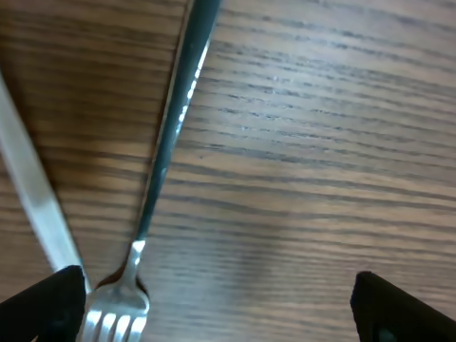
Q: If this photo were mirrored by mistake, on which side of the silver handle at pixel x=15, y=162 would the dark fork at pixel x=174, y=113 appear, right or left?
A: Left.
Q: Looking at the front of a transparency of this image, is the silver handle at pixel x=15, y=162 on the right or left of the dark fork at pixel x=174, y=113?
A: Left.
